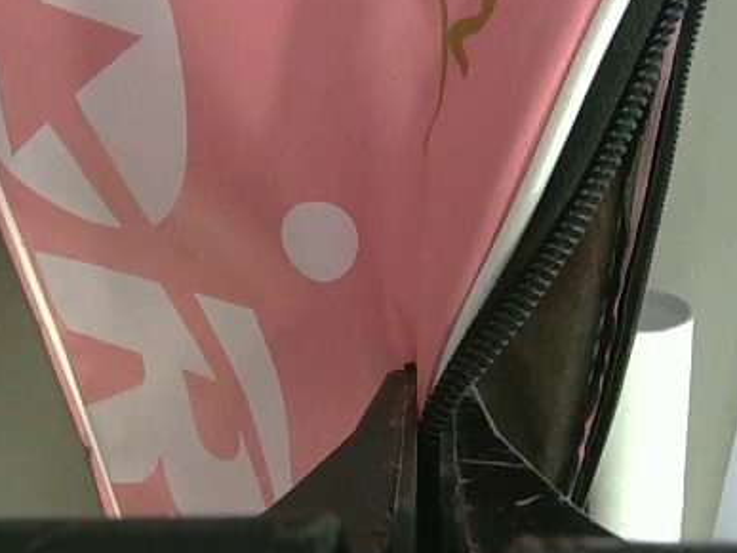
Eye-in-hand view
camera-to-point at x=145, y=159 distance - 19.9 centimetres
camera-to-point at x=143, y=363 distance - 22.2 centimetres
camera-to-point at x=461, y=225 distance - 11.1 centimetres
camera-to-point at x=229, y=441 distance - 20.4 centimetres
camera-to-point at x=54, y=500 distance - 27.0 centimetres
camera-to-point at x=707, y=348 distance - 61.6 centimetres
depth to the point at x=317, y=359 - 17.1 centimetres
